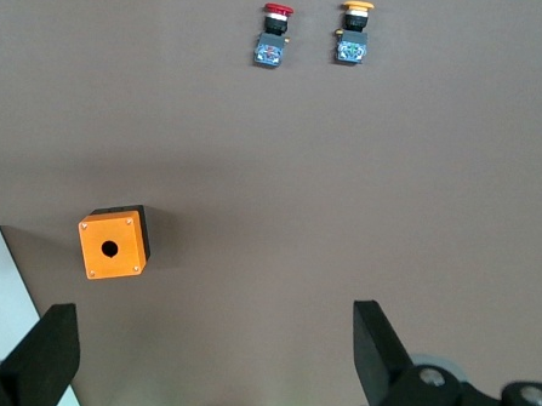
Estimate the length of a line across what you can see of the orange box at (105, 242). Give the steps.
True size ≈ 8.2 cm
Endpoints: (81, 245), (146, 239)
Apparent size = √((146 − 81)² + (245 − 239)²) = 65 px
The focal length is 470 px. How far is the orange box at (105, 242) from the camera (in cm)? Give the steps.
Distance = focal length × true size ÷ apparent size = 470 × 8.2 ÷ 65 = 59.3 cm
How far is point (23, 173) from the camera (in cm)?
65.4
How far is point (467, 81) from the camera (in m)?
0.631
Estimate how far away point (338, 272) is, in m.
0.669
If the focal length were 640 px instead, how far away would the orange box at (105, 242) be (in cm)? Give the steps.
Distance = focal length × true size ÷ apparent size = 640 × 8.2 ÷ 65 = 80.7 cm
